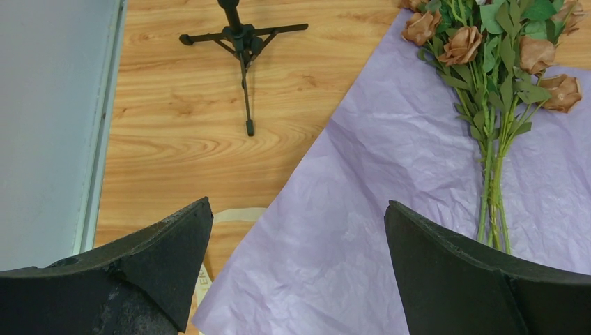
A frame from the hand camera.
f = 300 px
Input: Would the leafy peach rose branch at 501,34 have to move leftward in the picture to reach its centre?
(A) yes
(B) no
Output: (A) yes
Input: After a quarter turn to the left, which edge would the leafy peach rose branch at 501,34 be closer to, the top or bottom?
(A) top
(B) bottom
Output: (A) top
